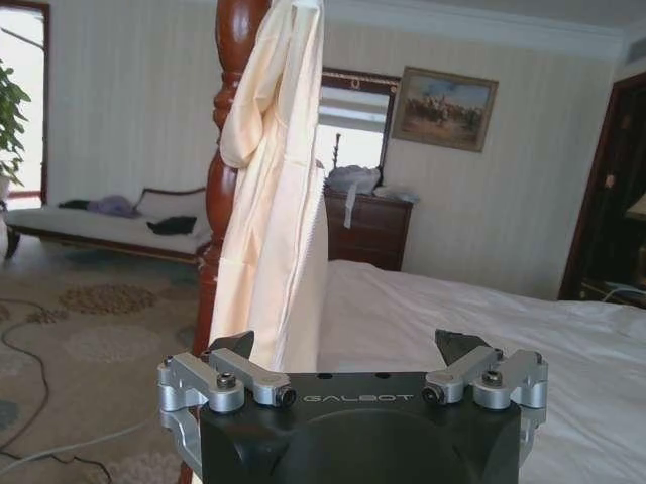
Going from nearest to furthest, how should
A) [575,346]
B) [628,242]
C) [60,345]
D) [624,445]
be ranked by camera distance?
[624,445], [575,346], [60,345], [628,242]

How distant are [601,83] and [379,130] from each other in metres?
1.932

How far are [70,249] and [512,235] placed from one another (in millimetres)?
4009

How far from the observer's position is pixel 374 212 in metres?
3.162

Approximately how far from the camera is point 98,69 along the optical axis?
3.517 meters

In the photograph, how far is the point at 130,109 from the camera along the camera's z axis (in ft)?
11.702

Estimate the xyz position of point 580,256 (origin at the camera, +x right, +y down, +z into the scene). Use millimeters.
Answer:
(2262, 84, 3487)

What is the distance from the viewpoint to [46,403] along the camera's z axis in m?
1.514

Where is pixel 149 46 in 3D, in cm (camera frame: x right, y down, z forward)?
(-153.9, -176.4, 346.5)

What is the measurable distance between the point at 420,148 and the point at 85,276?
291.3 cm

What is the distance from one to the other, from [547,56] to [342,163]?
1956mm

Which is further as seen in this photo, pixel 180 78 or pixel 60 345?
pixel 180 78

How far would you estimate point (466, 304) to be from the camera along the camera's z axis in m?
1.473

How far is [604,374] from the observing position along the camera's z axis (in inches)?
38.57

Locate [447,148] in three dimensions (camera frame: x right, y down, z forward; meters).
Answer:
(1.087, -0.873, 3.512)

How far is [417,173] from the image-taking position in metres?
3.563

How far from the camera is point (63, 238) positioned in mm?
3031

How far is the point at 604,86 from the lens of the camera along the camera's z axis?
132.84 inches

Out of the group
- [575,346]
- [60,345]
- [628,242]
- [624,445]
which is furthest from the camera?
[628,242]

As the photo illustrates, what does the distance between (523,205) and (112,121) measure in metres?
3.802

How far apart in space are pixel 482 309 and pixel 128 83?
140.42 inches

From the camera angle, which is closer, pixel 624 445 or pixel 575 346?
pixel 624 445
